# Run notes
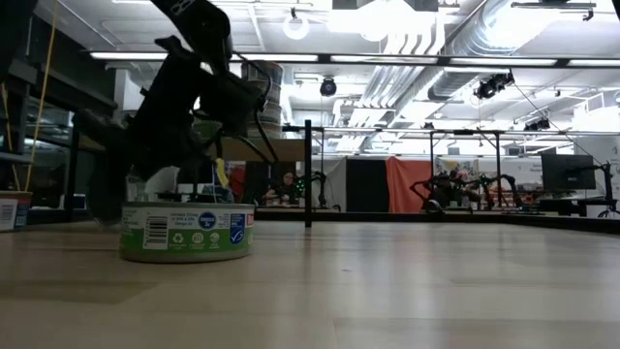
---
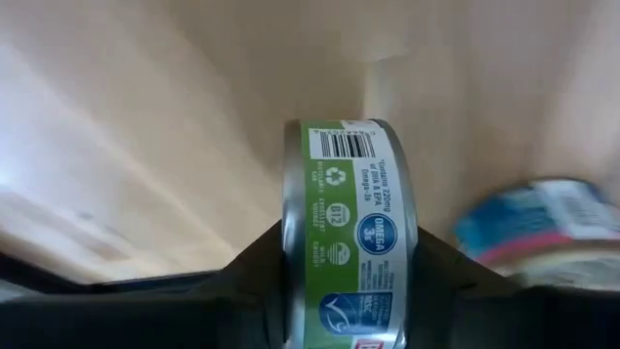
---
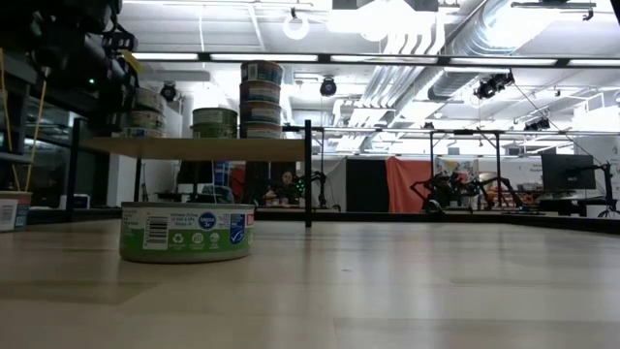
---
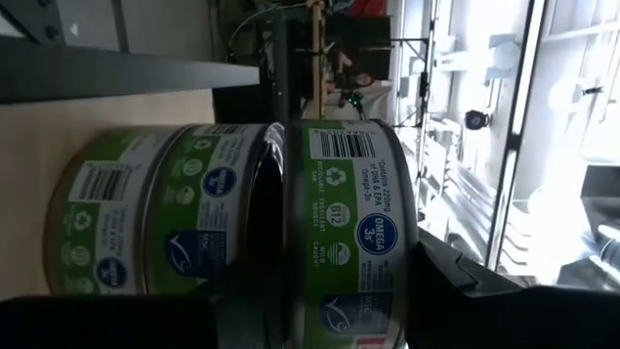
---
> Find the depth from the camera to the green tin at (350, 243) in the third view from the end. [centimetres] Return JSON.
{"answer_cm": 7.5}
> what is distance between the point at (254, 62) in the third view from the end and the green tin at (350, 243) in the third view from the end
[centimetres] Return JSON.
{"answer_cm": 7.4}
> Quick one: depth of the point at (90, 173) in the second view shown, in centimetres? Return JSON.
{"answer_cm": 16.6}
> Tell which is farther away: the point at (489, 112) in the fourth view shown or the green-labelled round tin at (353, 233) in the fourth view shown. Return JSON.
{"answer": "point at (489, 112) in the fourth view shown"}
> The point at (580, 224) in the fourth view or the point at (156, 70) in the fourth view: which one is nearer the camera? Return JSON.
{"answer": "point at (156, 70) in the fourth view"}
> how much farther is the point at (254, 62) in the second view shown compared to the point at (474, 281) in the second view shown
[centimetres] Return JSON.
{"answer_cm": 5.0}
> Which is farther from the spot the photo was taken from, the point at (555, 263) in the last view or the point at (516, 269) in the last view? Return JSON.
{"answer": "point at (516, 269) in the last view"}
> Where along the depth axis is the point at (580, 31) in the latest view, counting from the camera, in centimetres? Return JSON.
{"answer_cm": 221.1}
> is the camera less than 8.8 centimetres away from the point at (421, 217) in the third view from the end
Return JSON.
{"answer": false}
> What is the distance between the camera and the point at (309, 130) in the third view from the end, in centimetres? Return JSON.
{"answer_cm": 9.3}
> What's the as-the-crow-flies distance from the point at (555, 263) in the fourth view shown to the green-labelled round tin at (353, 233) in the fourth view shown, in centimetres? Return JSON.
{"answer_cm": 313.2}
